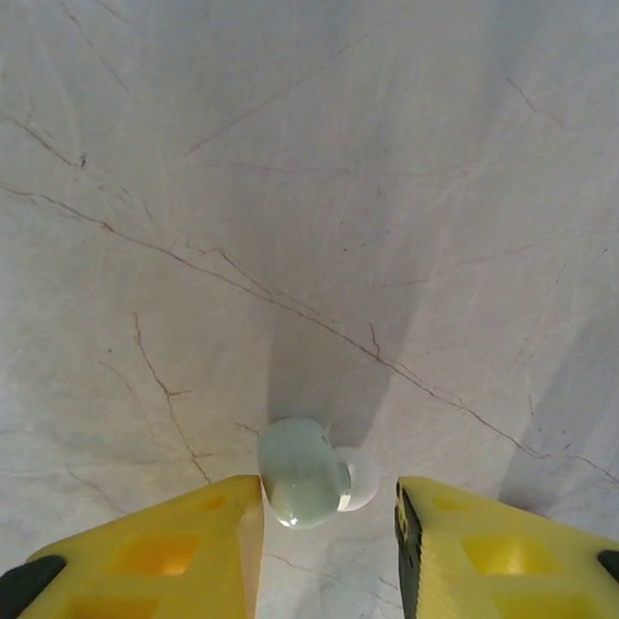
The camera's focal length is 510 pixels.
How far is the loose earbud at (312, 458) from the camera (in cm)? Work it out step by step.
Actual size ≈ 1.8 cm
Endpoints: (297, 418), (333, 512)
Apparent size = √((333 − 297)² + (512 − 418)²) = 101 px
Distance = focal length × actual size ÷ apparent size = 510 × 1.8 ÷ 101 = 9.1 cm
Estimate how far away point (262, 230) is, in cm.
8.2
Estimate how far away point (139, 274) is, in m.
0.079
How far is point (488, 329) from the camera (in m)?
0.106
